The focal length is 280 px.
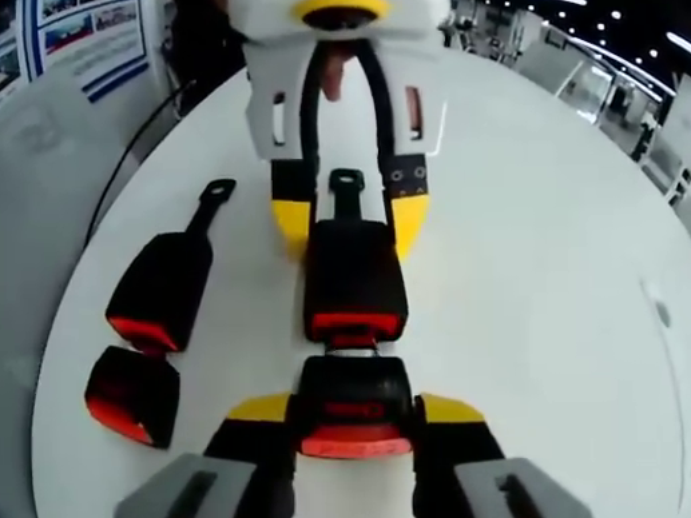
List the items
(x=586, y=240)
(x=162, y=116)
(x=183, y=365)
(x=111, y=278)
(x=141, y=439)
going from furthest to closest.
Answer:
(x=162, y=116), (x=586, y=240), (x=111, y=278), (x=183, y=365), (x=141, y=439)

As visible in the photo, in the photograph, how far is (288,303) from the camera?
0.525 ft

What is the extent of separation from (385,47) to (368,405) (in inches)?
5.92

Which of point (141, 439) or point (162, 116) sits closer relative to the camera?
point (141, 439)

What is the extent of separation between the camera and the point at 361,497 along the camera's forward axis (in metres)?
0.096

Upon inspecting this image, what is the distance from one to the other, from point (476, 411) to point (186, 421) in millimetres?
136

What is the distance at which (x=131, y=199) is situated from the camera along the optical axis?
21.9 centimetres

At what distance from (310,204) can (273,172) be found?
0.026 metres

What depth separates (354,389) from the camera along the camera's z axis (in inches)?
4.27

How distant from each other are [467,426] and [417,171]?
11.5 cm

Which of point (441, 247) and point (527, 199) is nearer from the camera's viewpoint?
point (441, 247)

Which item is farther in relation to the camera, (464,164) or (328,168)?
(464,164)

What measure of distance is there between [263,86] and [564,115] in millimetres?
925

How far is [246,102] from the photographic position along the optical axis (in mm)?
366

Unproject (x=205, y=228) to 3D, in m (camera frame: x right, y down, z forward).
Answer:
(-0.103, -0.023, 0.189)

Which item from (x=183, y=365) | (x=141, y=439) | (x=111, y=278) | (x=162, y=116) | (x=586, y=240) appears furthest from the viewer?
(x=162, y=116)

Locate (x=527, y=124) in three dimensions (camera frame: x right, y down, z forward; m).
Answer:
(0.342, -0.259, 0.410)

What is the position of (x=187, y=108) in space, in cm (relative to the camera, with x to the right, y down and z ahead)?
(-96.8, -94.4, 137.0)

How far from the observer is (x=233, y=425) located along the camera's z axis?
7.5cm

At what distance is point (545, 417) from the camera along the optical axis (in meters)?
0.116

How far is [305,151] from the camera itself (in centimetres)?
13.0

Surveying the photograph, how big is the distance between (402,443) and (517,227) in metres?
0.203

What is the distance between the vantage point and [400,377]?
114mm
